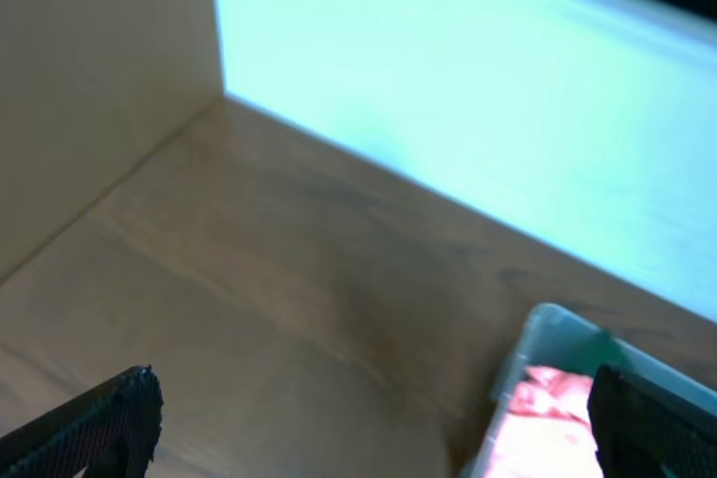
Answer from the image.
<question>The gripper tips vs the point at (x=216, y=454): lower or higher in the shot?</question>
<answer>Higher</answer>
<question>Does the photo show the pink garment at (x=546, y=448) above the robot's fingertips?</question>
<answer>No</answer>
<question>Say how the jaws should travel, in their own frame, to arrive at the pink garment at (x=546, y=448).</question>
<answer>Right 7.1 inches, down 12.4 inches, forward 9.1 inches</answer>
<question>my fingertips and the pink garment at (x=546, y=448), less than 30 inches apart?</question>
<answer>Yes</answer>
